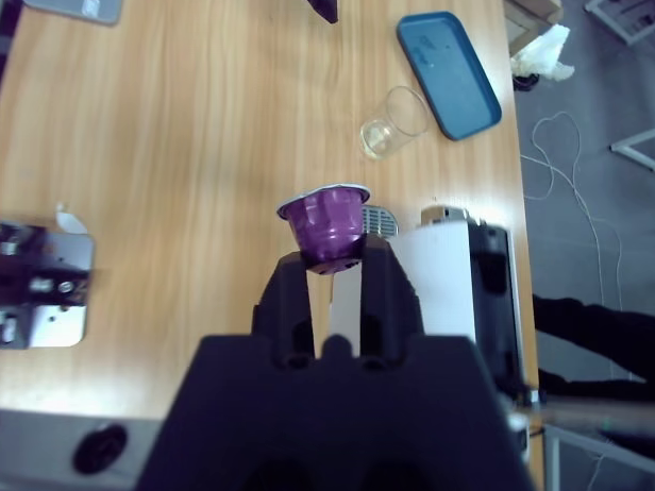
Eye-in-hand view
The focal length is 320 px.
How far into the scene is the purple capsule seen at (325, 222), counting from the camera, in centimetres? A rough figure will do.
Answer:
11 centimetres.
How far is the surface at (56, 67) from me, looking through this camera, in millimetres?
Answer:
350 millimetres.
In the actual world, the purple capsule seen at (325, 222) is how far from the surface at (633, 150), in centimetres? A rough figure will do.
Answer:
313 centimetres.
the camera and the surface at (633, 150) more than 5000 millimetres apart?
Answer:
Nope.
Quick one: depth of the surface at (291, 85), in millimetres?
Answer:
458 millimetres.
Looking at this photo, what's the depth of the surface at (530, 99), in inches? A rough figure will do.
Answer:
75 inches.
